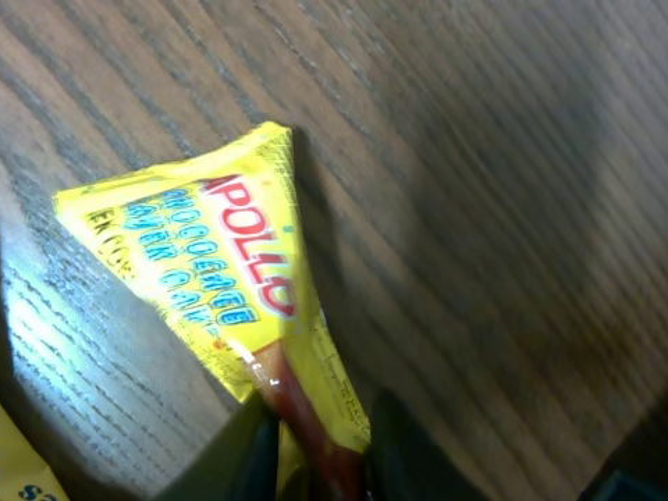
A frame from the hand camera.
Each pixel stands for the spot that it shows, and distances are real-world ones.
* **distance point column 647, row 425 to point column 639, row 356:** 1 inch.
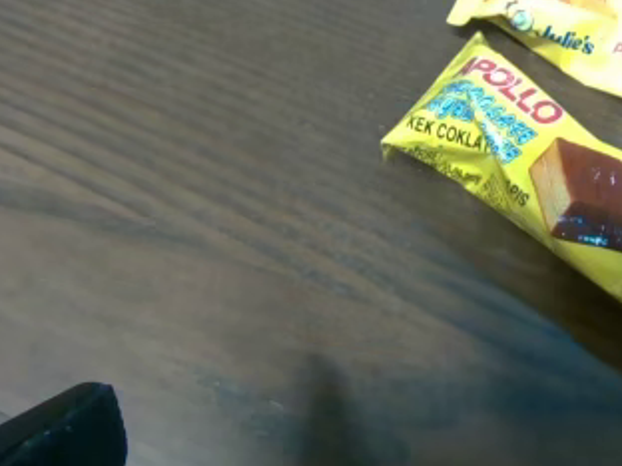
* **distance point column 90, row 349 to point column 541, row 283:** 5 inches.
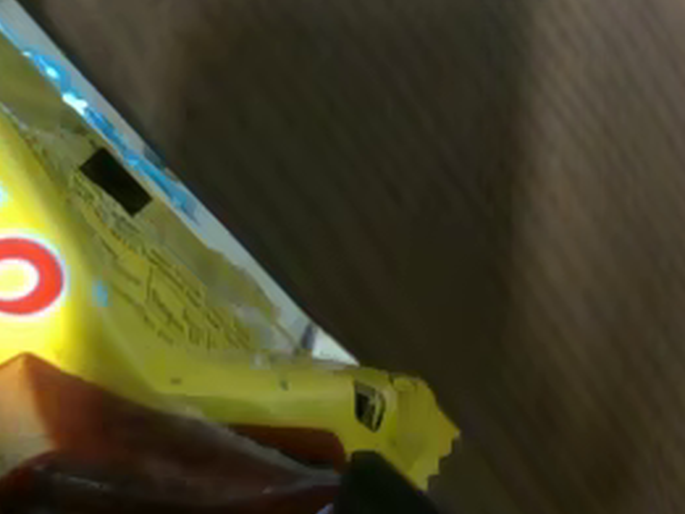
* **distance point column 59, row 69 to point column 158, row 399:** 2 inches.
